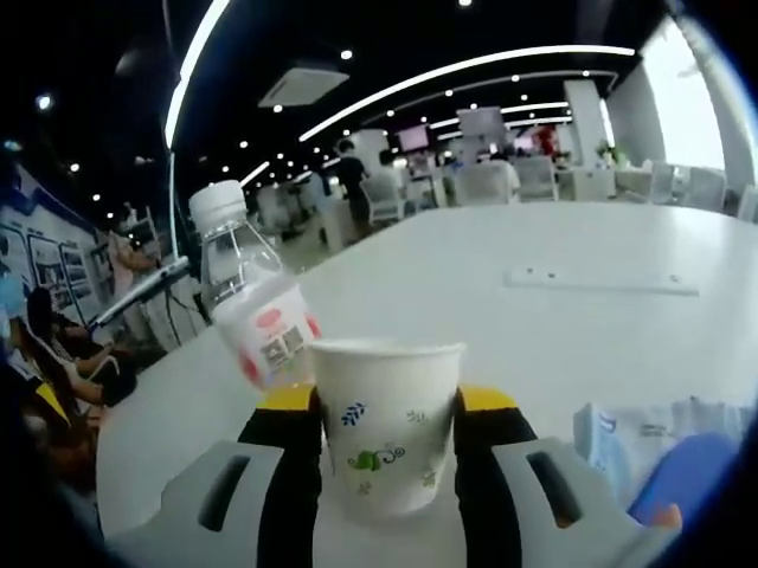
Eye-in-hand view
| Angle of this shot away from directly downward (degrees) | 68 |
